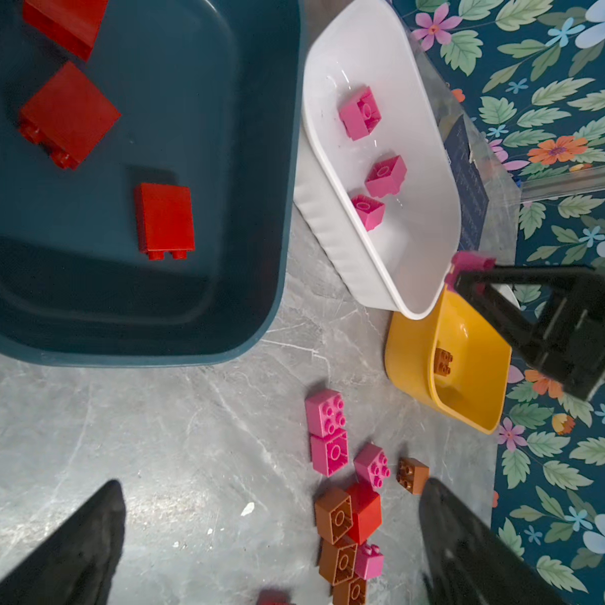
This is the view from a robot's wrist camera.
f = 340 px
When the pink brick near <330, 448> is spotted before the red lego near <68, 116> during a straight side-to-side glance across the photo, toward which side, right or left, is the glance moving? left
Would it be wrong to deny that the red lego near <68, 116> is to the right of the pink brick near <330, 448>, from the camera's perspective? no
Suppose a cable pulls the red lego near <68, 116> and the pink brick near <330, 448> toward the lens at the same speed. Does the pink brick near <330, 448> arrive first? no
